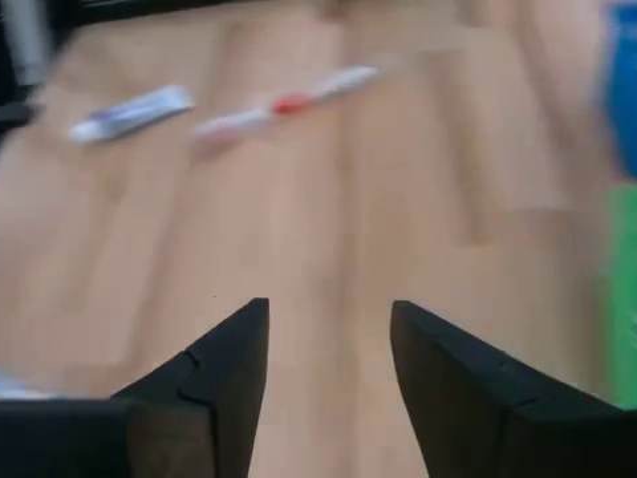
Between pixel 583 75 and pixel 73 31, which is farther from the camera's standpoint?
pixel 73 31

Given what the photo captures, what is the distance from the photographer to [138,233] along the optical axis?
0.310 metres

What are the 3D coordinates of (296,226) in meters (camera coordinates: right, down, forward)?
(-0.015, -0.008, 0.294)

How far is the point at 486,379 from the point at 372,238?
21.5 cm

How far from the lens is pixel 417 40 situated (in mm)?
388

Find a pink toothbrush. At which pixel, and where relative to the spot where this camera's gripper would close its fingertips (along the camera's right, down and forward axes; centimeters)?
[289, 98], offset (-2.9, -13.5, 24.6)

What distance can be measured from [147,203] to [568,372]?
0.293 m

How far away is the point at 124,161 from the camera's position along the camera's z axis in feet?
1.170

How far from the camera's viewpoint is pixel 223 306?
267 mm

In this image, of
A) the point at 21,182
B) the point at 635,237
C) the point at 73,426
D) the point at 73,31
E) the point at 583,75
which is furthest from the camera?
the point at 73,31

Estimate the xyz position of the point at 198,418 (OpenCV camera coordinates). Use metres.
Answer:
(-0.015, 0.023, 0.054)

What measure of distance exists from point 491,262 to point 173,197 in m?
0.228

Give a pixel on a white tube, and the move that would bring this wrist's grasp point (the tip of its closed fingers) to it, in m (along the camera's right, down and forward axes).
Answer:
(129, 113), offset (-0.170, -0.128, 0.258)

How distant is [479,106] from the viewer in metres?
0.331

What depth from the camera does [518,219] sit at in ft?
0.894

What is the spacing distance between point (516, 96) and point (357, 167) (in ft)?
0.444

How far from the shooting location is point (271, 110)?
0.355 m

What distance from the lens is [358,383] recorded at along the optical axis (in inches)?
9.08

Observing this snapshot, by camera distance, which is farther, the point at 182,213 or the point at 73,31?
the point at 73,31
